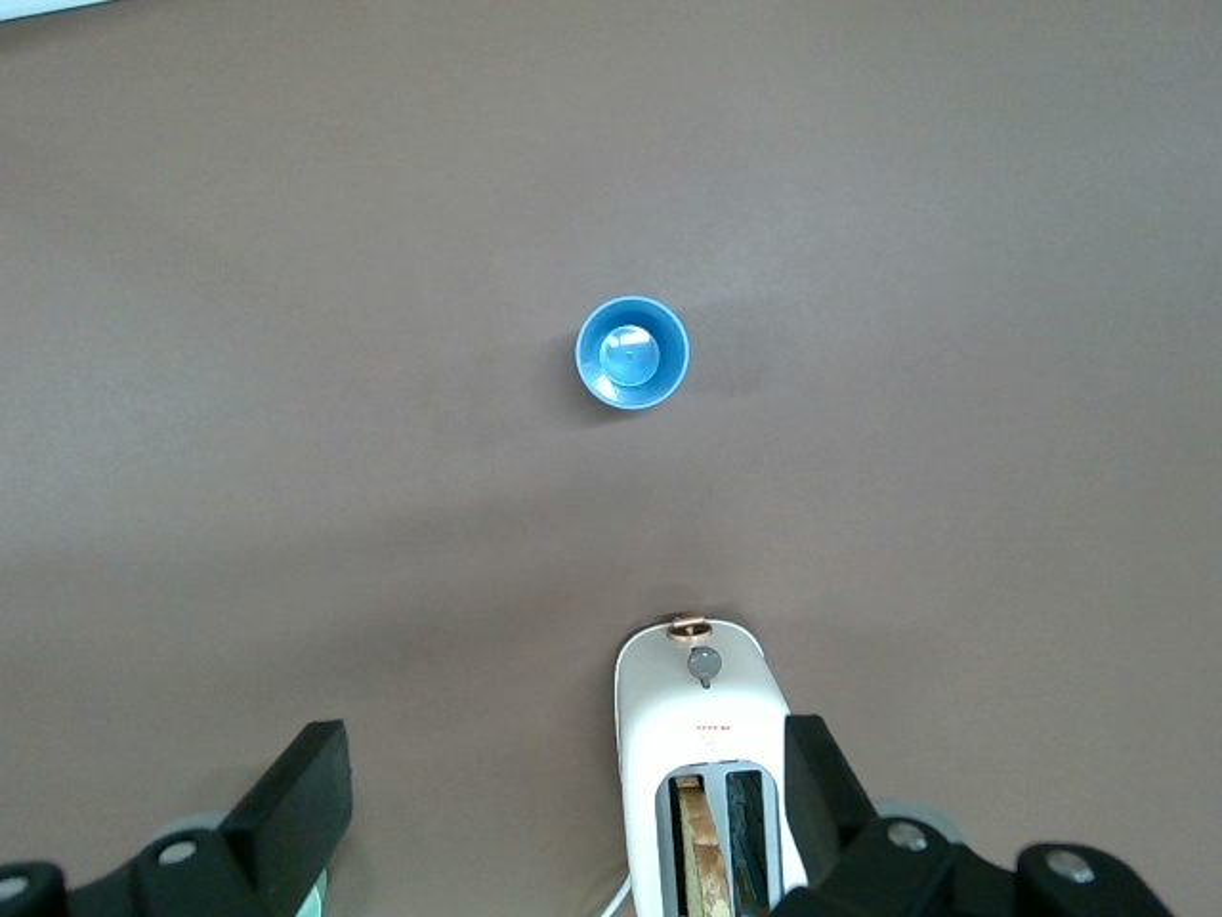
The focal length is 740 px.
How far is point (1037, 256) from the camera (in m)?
0.629
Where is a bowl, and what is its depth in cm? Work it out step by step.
Pixel: (634, 348)
Endpoints: (575, 353), (688, 353)
Apparent size = 688 - 575 = 113 px
Physical size ≈ 8.6 cm
Distance from the camera = focal length * physical size / apparent size = 740 * 8.6 / 113 = 56.3 cm
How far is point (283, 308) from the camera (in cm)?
64.1
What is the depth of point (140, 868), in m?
0.099
